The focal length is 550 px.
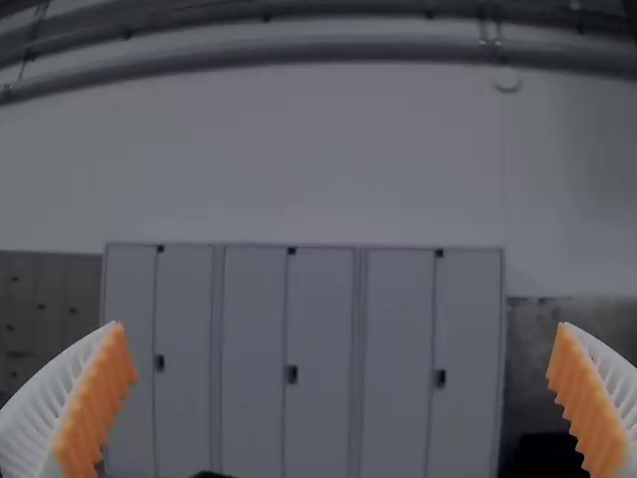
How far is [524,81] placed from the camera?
446.8 cm

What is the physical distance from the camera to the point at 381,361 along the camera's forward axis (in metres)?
3.655

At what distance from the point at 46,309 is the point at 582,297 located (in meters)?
4.461

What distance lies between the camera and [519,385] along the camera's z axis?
4.087 metres

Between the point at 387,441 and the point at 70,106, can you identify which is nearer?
the point at 387,441

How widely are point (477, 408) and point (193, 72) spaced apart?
12.443 ft

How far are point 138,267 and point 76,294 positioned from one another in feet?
2.166

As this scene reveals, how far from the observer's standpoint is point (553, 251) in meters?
4.212

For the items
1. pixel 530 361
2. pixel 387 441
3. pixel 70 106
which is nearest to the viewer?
pixel 387 441

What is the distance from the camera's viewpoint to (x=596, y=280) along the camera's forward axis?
4.155 m

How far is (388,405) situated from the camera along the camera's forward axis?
360.5cm

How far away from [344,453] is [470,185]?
2.303 metres

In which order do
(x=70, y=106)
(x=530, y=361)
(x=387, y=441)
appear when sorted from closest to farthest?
(x=387, y=441)
(x=530, y=361)
(x=70, y=106)

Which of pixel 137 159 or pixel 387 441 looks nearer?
pixel 387 441

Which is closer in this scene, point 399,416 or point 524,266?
point 399,416

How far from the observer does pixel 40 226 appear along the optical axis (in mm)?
4492

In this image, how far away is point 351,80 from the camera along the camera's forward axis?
4.583 metres

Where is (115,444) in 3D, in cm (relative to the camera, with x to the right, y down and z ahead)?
(-180.6, 152.7, 366.9)

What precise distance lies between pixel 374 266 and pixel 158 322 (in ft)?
5.342

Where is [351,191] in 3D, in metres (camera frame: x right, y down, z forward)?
(0.035, -0.455, 4.381)

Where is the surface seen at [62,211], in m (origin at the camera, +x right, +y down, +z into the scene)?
(-2.687, -0.350, 4.511)

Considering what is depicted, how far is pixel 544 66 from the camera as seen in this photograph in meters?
4.483

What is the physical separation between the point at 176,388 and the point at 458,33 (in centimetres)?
384.1
